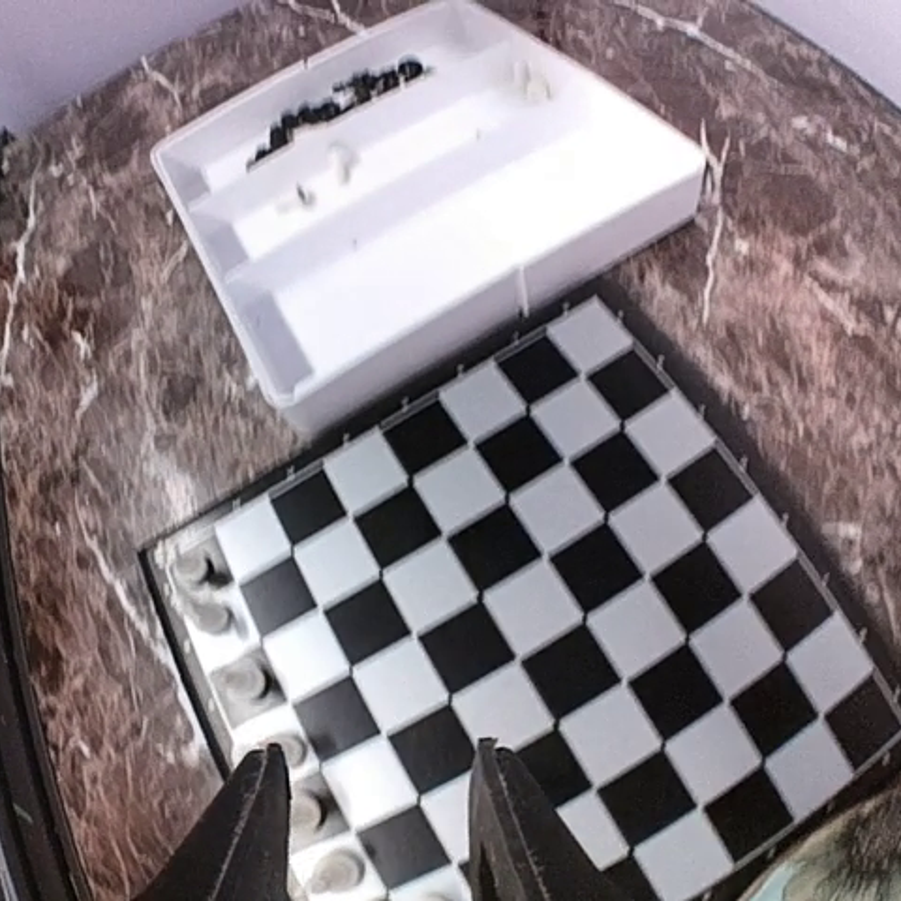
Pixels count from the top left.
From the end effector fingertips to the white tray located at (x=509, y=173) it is thirty-seven centimetres.
